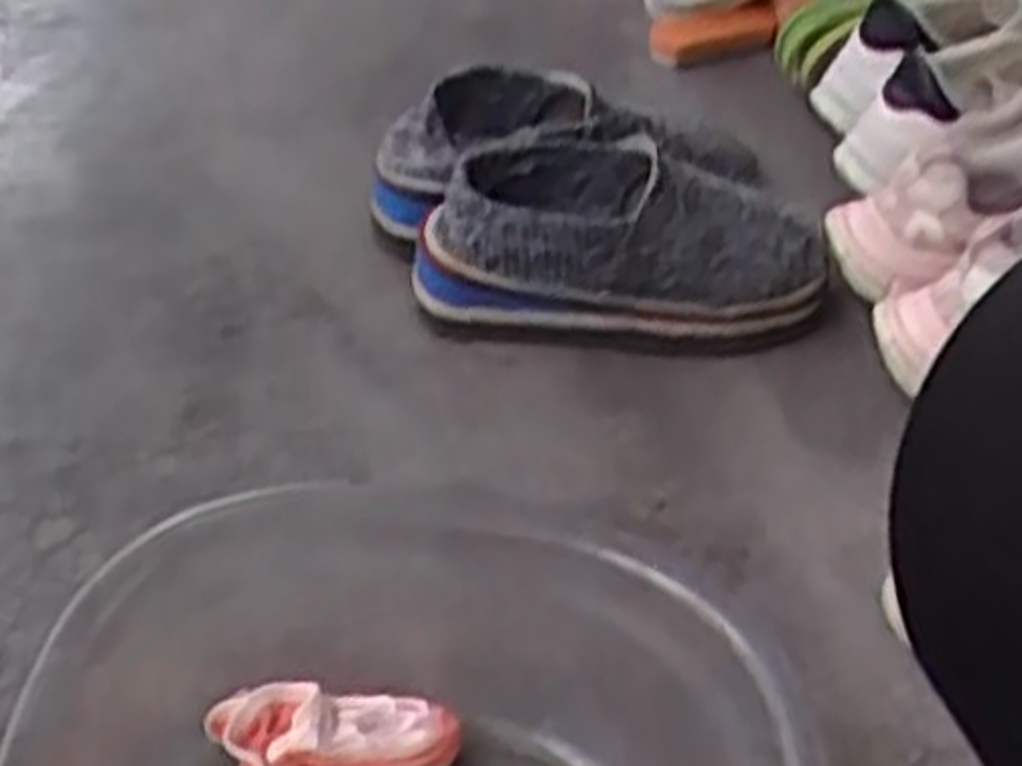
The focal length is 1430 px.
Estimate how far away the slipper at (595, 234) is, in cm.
84.4
